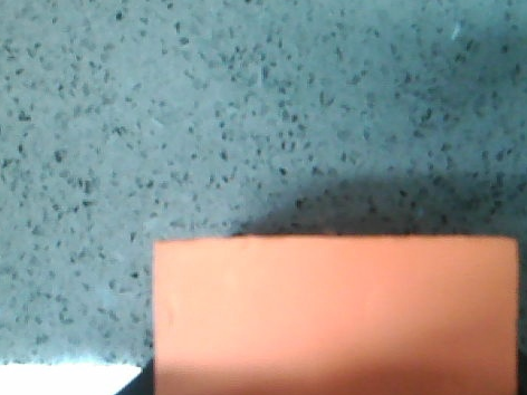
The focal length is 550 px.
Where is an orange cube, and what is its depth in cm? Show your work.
Pixel: (335, 354)
Opposite edges: (154, 367), (517, 367)
Span in the image = 517 - 154 = 363 px
Physical span: about 5.7 cm
Depth = focal length * physical span / span in the image = 550 * 5.7 / 363 = 8.6 cm
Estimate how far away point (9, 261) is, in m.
0.147
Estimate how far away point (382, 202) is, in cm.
15.1
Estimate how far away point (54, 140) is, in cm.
14.9
